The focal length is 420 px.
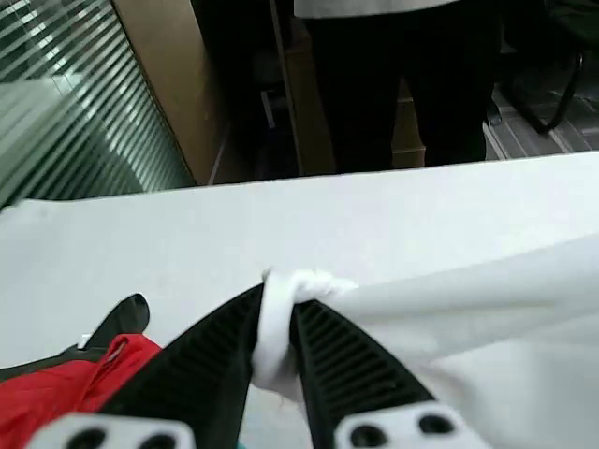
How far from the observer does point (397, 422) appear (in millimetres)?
74

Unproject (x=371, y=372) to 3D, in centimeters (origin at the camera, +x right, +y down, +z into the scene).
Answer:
(1.5, 3.2, 9.1)

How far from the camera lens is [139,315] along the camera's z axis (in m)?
0.401

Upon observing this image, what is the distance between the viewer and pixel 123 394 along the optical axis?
83 millimetres

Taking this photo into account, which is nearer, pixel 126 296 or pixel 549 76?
pixel 126 296

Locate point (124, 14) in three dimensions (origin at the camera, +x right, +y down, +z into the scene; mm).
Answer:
(-461, -554, 1114)

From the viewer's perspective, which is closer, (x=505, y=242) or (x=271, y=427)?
(x=271, y=427)

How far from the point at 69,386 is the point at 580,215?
0.492m

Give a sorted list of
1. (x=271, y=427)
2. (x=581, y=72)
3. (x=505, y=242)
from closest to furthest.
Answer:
1. (x=271, y=427)
2. (x=505, y=242)
3. (x=581, y=72)

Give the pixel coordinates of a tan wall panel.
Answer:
[169,84]

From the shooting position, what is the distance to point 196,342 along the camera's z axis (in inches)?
3.96

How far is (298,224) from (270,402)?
8.08 inches

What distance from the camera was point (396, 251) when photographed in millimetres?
440

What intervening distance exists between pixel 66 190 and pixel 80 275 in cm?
41.7

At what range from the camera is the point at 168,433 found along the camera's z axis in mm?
71

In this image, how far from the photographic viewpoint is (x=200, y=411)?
0.081 m

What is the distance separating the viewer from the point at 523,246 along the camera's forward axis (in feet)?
1.386

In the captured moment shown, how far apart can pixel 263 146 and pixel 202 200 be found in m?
1.643
